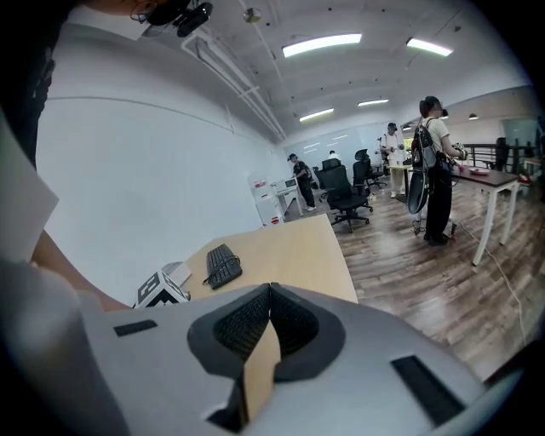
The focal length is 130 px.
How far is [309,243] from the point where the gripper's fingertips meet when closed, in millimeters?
484

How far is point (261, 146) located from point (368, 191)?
2791mm

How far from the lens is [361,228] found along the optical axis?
5.877ft

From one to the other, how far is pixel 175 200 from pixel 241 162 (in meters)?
1.41

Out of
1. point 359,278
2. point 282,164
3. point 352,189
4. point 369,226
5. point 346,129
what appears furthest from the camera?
point 282,164

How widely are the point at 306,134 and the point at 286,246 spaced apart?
202.09 inches

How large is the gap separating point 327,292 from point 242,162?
86.16 inches

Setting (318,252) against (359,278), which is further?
(359,278)

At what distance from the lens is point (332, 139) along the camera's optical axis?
4087 millimetres

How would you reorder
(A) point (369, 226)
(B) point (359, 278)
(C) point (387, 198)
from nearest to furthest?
(B) point (359, 278) → (A) point (369, 226) → (C) point (387, 198)

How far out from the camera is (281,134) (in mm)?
4184

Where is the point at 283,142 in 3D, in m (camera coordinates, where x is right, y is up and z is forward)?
(0.417, 3.037, 4.606)

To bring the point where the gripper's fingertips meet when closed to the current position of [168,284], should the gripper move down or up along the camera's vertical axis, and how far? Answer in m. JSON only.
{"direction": "down", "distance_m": 0.046}

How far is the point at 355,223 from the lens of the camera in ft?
6.54

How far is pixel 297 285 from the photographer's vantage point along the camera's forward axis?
0.36 m

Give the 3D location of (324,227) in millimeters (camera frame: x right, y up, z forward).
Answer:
(270, -41, 650)

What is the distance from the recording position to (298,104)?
3.63 m

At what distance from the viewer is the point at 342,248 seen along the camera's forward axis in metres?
1.56

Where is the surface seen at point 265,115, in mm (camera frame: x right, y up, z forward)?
(-174, 2527, 2610)

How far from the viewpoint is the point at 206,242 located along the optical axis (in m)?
1.07

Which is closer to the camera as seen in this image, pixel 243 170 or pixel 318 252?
pixel 318 252

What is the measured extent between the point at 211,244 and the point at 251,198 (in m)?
1.22

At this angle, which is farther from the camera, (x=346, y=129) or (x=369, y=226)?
(x=346, y=129)

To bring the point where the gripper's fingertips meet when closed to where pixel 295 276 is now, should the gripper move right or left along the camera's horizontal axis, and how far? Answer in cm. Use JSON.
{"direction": "right", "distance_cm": 8.0}

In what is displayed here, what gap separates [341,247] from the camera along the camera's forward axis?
1.58 metres

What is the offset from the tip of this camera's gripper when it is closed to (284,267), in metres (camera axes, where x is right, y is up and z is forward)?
(0.052, -0.123, 0.351)

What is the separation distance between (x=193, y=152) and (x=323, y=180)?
6.187 ft
